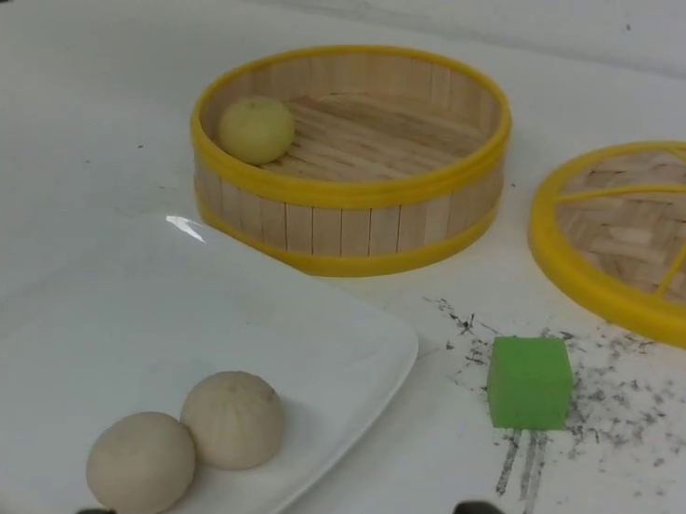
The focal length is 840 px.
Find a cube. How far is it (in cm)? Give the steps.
Location: (531, 377)
Endpoints: (529, 429), (531, 337)
Size in the image = sqrt((531 - 529)^2 + (429 - 337)^2) = 92 px
Physical size ≈ 4.8 cm
Depth = focal length * physical size / size in the image = 840 * 4.8 / 92 = 43.8 cm
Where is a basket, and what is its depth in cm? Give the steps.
Location: (374, 201)
Endpoints: (195, 160), (502, 160)
Size in the image = 502 - 195 = 307 px
Physical size ≈ 20.1 cm
Depth = focal length * physical size / size in the image = 840 * 20.1 / 307 = 55.0 cm
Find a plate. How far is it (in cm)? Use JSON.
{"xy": [171, 308], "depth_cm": 52.9}
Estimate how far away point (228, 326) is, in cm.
51.0
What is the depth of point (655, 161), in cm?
57.4
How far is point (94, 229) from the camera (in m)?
0.61
